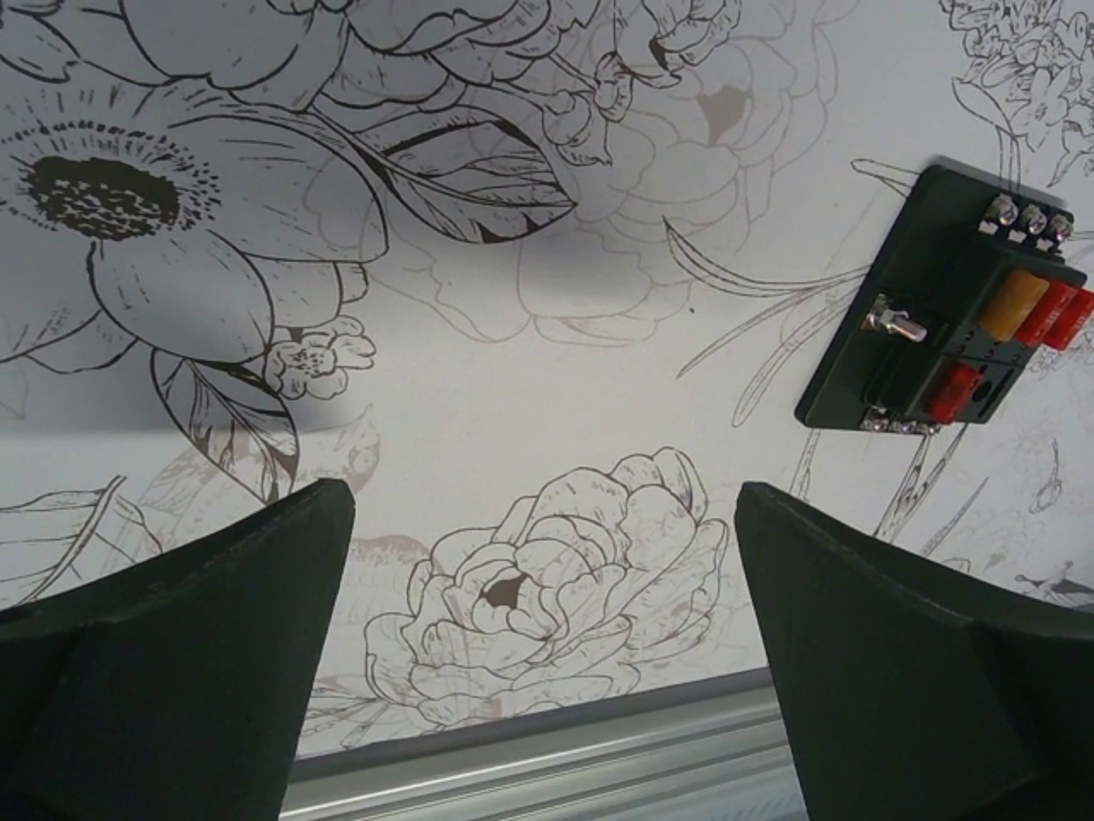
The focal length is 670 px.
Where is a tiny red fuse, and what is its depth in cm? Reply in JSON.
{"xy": [1057, 298], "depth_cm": 19.1}
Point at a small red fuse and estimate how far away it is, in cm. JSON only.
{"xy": [954, 389], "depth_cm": 20.3}
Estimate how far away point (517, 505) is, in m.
0.201
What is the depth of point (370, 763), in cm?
24.8
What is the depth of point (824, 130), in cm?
16.8
